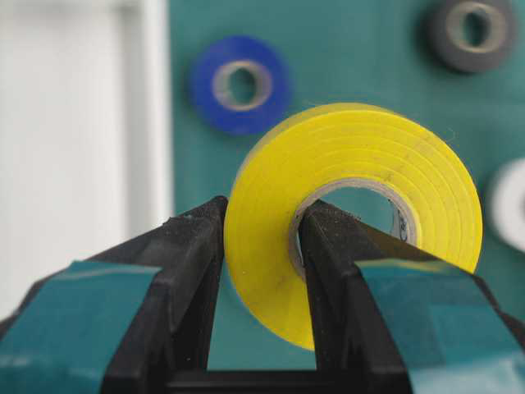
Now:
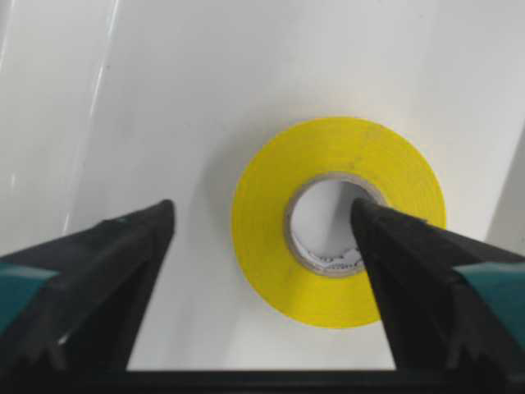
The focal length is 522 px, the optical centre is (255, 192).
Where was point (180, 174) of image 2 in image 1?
out of view
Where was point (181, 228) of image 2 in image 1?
out of view
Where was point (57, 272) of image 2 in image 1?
on the gripper
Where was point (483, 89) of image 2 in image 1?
[105, 103]
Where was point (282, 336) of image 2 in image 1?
[48, 241]
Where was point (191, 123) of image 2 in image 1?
out of view
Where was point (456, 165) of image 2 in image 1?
[103, 140]
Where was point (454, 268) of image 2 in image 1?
on the gripper
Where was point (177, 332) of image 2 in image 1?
out of view
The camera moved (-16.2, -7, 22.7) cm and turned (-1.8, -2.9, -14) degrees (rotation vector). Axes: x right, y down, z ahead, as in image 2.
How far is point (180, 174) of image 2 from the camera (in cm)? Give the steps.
Same point in image 1: out of view, so can't triangulate
Depth ≈ 20.4 cm
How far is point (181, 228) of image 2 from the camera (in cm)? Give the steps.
Same point in image 1: out of view, so can't triangulate
Depth ≈ 20.6 cm
